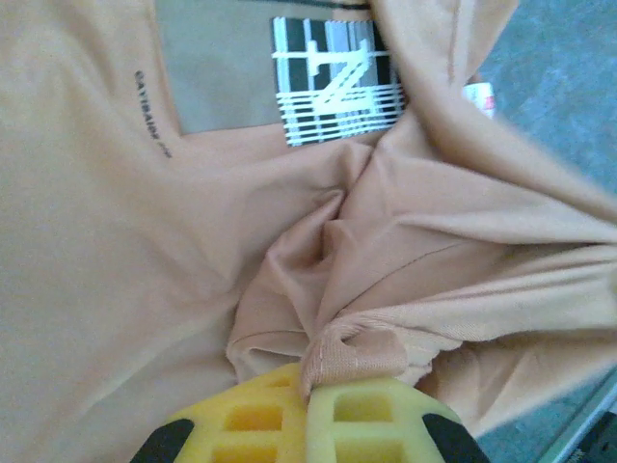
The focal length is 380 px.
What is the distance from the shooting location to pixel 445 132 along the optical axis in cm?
19.1

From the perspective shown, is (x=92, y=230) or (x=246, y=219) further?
(x=246, y=219)

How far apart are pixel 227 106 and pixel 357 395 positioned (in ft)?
0.412

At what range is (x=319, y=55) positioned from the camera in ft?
0.584

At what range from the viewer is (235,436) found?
61 millimetres

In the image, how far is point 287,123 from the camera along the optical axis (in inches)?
6.76

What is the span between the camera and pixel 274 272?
160mm

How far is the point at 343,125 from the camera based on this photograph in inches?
7.45

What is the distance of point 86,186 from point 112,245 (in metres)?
0.023

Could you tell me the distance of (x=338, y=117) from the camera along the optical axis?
188mm

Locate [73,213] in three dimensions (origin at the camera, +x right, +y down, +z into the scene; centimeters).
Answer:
(-8.2, -0.7, 13.4)

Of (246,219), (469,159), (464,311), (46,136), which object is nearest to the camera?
(464,311)

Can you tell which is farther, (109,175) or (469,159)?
(469,159)

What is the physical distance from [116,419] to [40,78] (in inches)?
4.94

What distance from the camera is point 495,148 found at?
0.181 metres

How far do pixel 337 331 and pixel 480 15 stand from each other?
24.3 cm

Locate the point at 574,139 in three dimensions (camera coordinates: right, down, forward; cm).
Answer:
(25.7, -8.8, 35.7)

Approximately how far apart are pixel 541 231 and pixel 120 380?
0.172 metres

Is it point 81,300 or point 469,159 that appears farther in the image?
point 469,159

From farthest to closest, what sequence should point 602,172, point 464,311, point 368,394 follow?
point 602,172 → point 464,311 → point 368,394

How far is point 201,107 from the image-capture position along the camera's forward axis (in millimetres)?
150

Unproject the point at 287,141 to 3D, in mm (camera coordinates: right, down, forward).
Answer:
(-7, -41, 172)

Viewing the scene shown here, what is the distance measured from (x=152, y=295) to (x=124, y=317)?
13 mm
